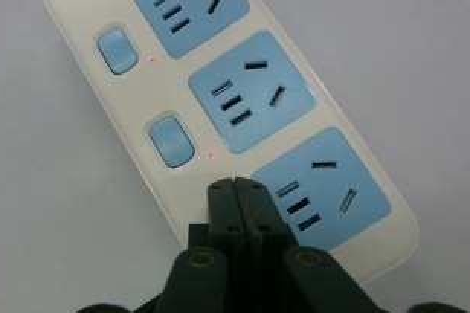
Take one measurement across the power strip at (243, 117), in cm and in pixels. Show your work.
Real size ~ 6.9 cm
Edge pixels: (148, 184), (312, 69)
Size in pixels = sqrt((312 - 148)**2 + (184 - 69)**2) = 200 px
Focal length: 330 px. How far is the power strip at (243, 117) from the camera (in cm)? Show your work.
Distance from the camera = focal length * real size / size in pixels = 330 * 6.9 / 200 = 11.4 cm
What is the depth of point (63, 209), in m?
0.152
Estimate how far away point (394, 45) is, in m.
0.139
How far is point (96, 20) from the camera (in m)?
0.128
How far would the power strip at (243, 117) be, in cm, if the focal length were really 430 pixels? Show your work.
Distance from the camera = focal length * real size / size in pixels = 430 * 6.9 / 200 = 14.8 cm
